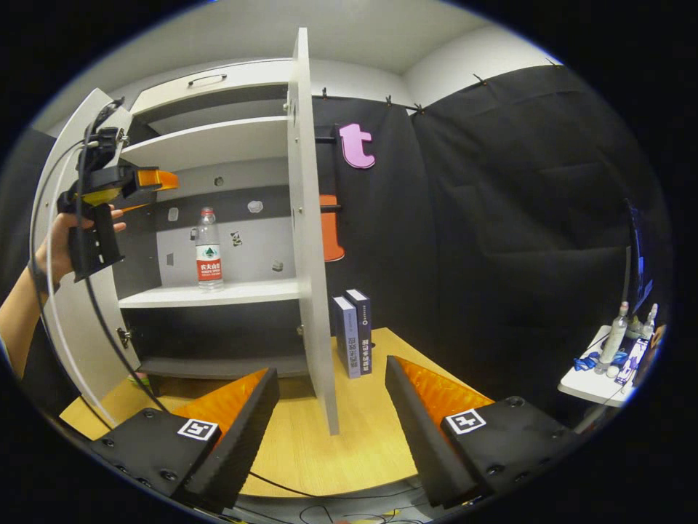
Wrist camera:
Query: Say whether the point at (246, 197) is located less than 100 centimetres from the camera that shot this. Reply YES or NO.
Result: YES
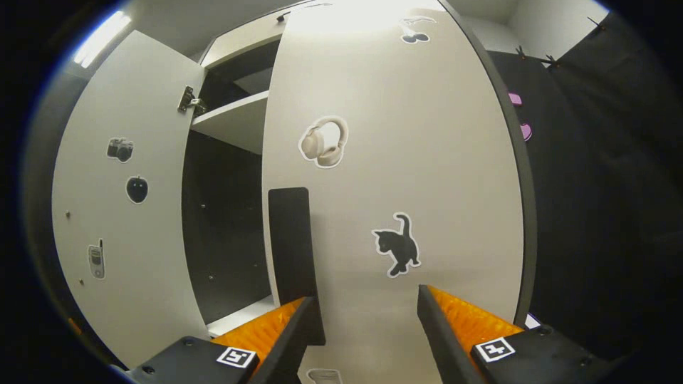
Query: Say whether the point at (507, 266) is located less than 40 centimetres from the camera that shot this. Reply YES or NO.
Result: YES
